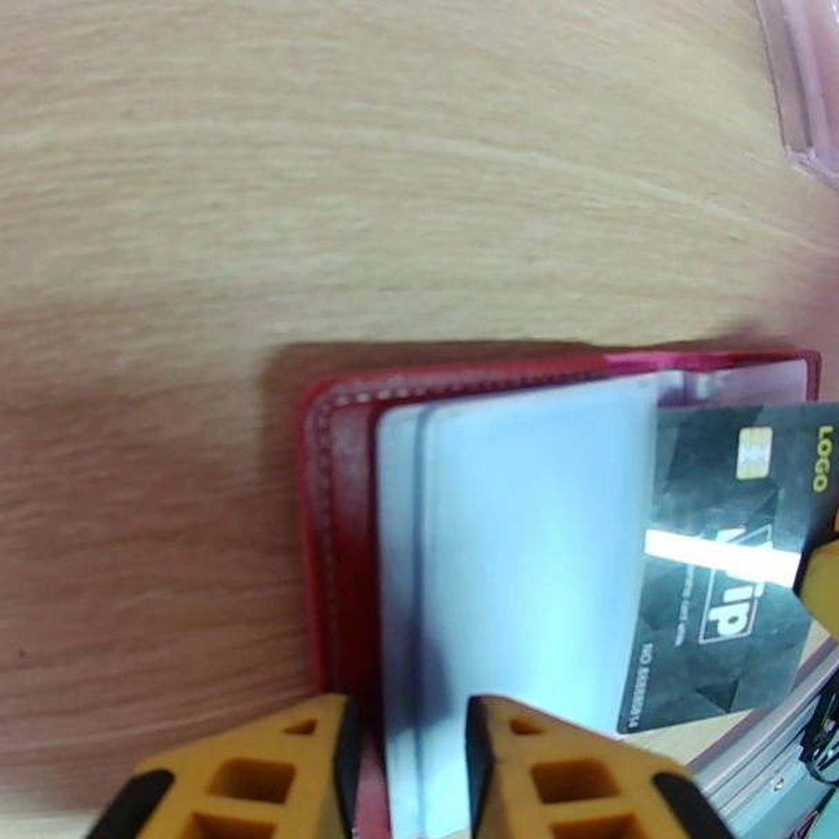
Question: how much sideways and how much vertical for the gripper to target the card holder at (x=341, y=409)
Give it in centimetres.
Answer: 1.1 centimeters to the left, 4.9 centimeters up

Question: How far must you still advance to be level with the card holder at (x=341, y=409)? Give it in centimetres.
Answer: 1.8 centimeters

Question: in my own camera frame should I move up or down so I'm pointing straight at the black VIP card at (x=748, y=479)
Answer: up

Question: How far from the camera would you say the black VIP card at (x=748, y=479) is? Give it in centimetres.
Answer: 10.9 centimeters

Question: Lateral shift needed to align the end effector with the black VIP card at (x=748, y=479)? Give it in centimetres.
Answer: 7.3 centimeters to the right

